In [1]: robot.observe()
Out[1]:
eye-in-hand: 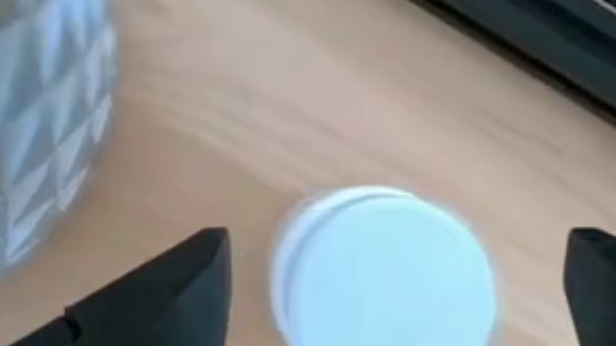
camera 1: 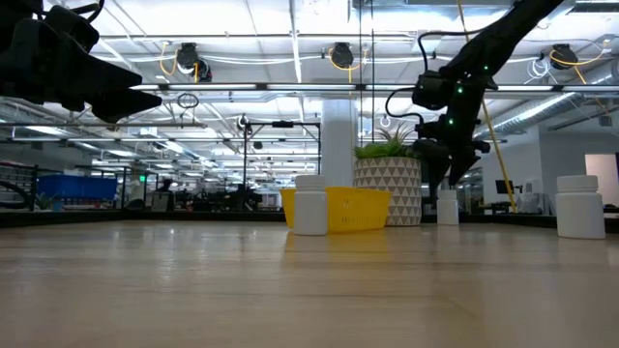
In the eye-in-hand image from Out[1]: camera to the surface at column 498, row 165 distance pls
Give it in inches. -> The camera sees the surface at column 498, row 165 at a depth of 7.6 inches.
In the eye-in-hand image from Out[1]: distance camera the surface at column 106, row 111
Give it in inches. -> The z-distance from the camera to the surface at column 106, row 111 is 6.7 inches.
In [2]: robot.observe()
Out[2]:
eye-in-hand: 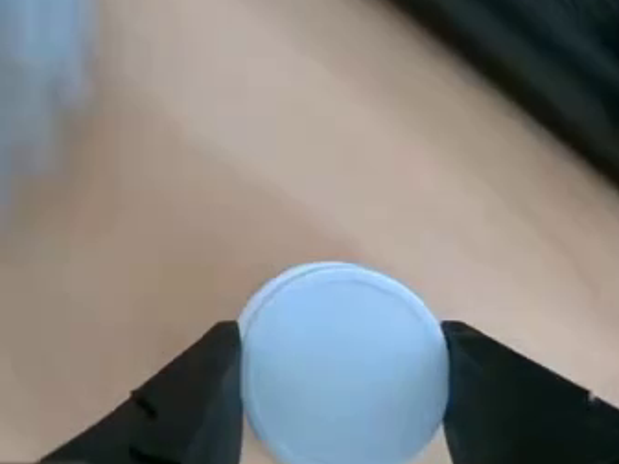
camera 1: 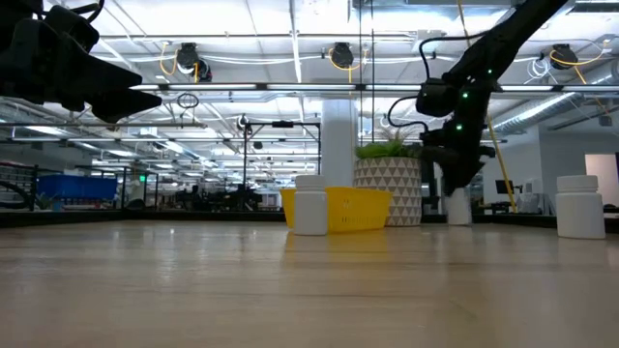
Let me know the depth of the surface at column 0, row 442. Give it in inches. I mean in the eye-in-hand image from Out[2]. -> The image puts the surface at column 0, row 442 at a depth of 6.1 inches.
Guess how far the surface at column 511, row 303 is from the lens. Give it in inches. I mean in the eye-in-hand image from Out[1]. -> The camera sees the surface at column 511, row 303 at a depth of 7.6 inches.
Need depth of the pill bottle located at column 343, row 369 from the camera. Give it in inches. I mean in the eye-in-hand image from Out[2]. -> Seen from the camera, the pill bottle located at column 343, row 369 lies at a depth of 3.7 inches.
